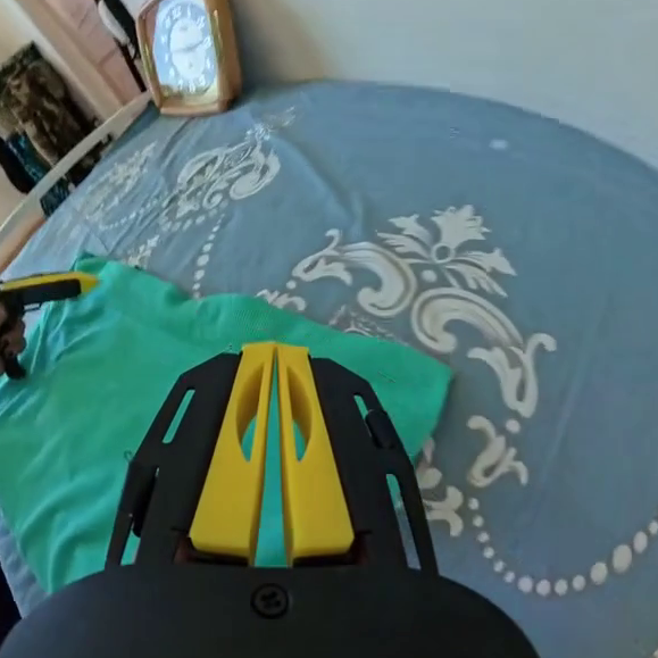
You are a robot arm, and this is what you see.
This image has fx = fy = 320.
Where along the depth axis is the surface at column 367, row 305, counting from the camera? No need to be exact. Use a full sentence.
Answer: From where the picture was taken, the surface at column 367, row 305 is about 12 in away.
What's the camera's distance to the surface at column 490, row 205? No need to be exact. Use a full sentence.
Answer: The surface at column 490, row 205 sits 13 in from the camera.
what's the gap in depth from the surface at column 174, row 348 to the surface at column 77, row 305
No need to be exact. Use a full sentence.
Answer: From the camera, the surface at column 77, row 305 is more distant than the surface at column 174, row 348 by 3 in.
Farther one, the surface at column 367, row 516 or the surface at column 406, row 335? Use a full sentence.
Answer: Out of the surface at column 367, row 516 and the surface at column 406, row 335, the one further from the camera is the surface at column 406, row 335.
